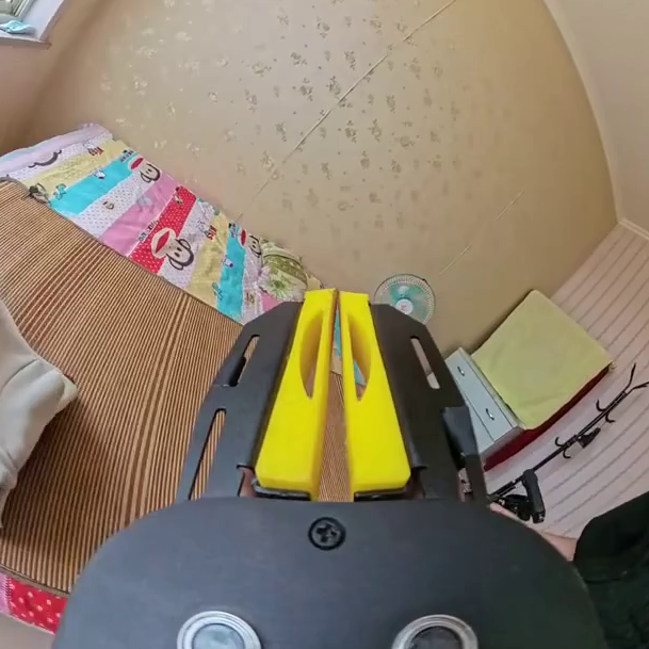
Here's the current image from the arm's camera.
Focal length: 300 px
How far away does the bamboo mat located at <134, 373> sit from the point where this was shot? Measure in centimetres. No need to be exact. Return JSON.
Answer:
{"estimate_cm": 70}
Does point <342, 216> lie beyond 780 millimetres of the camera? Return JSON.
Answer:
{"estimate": true}
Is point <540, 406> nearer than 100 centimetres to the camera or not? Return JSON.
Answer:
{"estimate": false}
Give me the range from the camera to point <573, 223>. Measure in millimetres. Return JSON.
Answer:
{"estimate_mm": 2194}
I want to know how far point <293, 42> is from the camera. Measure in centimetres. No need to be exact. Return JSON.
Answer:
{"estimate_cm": 118}
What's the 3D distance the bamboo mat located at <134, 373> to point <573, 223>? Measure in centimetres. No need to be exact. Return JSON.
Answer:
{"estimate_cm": 348}
